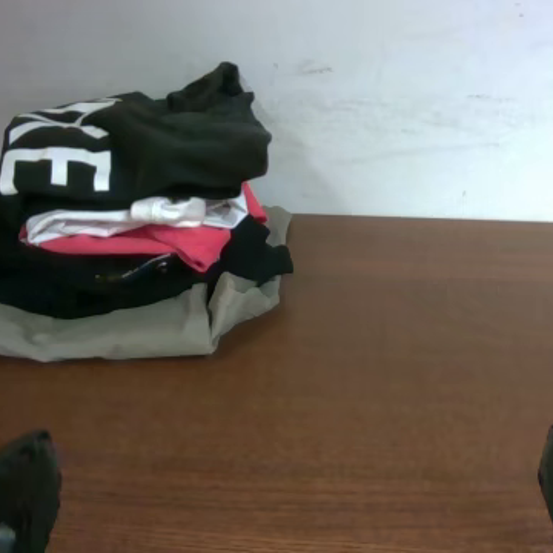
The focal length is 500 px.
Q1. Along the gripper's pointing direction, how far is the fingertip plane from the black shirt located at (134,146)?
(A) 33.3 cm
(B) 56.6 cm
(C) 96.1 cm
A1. (A)

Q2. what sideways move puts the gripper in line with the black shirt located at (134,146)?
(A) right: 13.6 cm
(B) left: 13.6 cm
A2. (B)

